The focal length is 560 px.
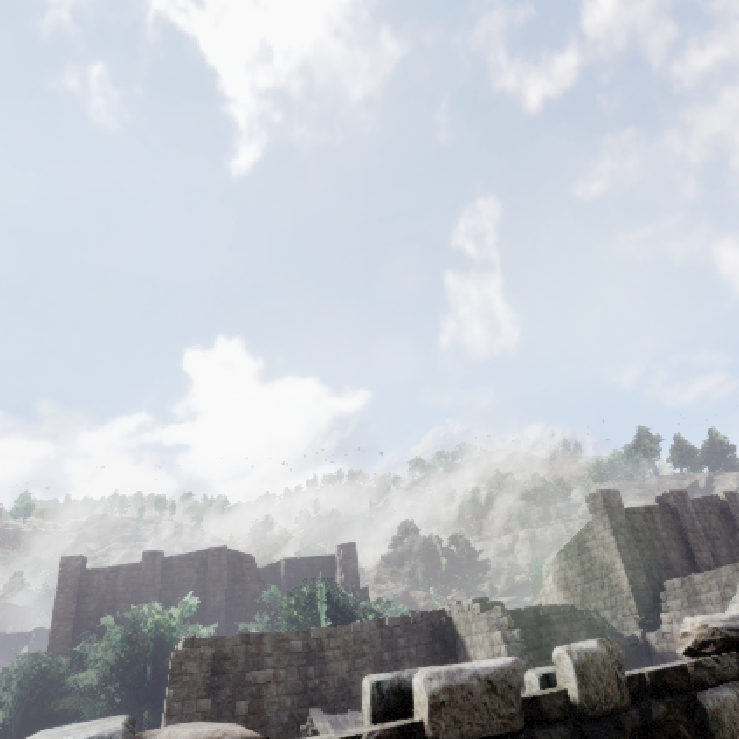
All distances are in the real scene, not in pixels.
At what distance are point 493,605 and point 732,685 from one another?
18161 mm

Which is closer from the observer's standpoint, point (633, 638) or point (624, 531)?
point (633, 638)

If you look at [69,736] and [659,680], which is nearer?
[69,736]

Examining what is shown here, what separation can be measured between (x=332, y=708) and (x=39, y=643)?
257 feet

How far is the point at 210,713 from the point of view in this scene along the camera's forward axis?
19691 mm

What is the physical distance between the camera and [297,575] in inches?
2044

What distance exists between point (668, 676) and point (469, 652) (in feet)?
64.7

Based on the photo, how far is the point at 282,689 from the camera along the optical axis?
20.6 meters

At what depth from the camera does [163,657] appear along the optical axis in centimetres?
3212

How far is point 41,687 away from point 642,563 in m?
30.2

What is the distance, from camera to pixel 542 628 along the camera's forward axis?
2412 centimetres

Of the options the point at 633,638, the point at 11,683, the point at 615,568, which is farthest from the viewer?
the point at 11,683

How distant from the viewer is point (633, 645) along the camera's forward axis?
24813mm

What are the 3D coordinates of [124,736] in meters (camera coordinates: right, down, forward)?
(-1.06, 1.65, 2.75)

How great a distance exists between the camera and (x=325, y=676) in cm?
2114

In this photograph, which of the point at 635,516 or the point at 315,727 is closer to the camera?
the point at 315,727

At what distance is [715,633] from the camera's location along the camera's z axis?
4116 millimetres

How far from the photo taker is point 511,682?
131 inches

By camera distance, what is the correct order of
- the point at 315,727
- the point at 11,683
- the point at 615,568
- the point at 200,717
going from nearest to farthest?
the point at 315,727 → the point at 200,717 → the point at 615,568 → the point at 11,683

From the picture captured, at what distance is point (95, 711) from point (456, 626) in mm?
18013

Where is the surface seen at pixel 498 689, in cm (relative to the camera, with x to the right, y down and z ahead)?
(79, 188, 328)

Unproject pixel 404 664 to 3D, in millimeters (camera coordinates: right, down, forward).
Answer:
(1576, 11373, 21980)

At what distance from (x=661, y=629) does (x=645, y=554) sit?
4.33 m
